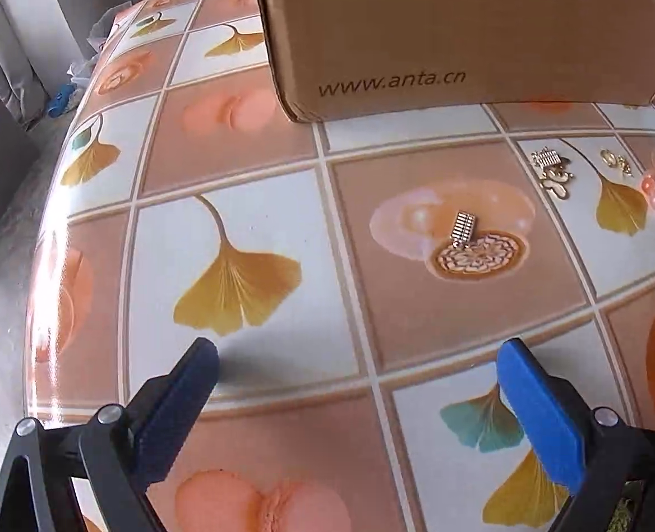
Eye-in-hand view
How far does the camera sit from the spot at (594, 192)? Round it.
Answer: ~0.14 meters
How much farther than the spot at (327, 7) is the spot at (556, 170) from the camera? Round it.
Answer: ~0.04 meters
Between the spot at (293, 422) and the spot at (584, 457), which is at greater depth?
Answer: The spot at (293, 422)
